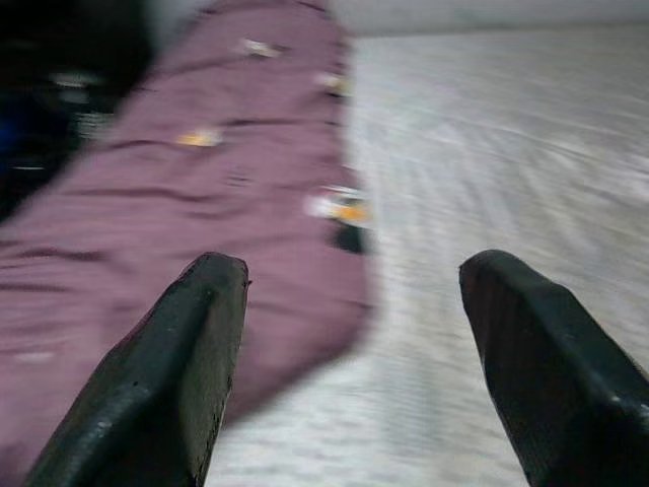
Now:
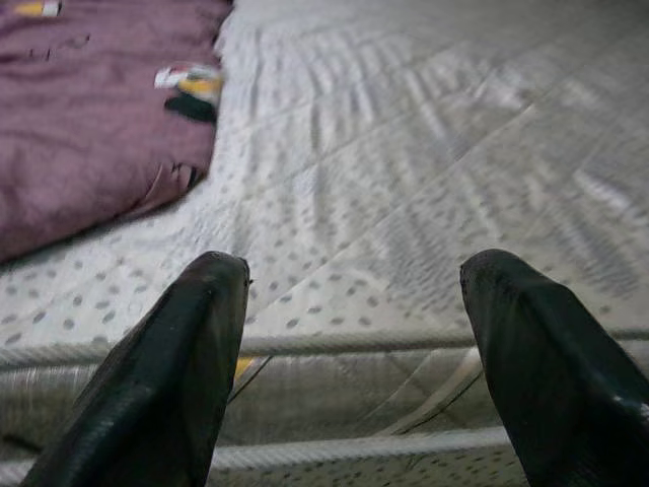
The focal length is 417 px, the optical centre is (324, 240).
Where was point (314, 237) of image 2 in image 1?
hidden
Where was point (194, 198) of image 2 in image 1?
[375, 338]
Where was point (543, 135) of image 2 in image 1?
out of view
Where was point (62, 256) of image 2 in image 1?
[285, 406]
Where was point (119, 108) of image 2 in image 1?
[295, 246]
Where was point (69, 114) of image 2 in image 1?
[259, 257]
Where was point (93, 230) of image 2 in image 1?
[302, 377]
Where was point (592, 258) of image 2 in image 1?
out of view
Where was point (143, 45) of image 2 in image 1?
[296, 172]
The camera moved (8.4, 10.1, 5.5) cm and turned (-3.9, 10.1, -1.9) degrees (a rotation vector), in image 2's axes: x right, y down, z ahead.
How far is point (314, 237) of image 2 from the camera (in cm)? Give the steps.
Match in image 1: hidden, so can't triangulate
Depth by eye ≈ 32.6 cm
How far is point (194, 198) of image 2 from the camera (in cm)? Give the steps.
Match in image 1: (375, 338)
Lens distortion: small
With the camera's turn undone = (375, 338) rotated by (3.9, -10.1, 1.9) degrees = (298, 308)
Disparity in y = 308 - 198 = 110 px
Pixels from centre = 308 - 240 = 68 px
Depth = (focal length · move down - pixels from centre · move ahead) / disparity = (417 · 10.1 - 68 · 5.5) / 110 = (4211.7 - 374) / 110 = 3837.7 / 110 = 34.9 cm
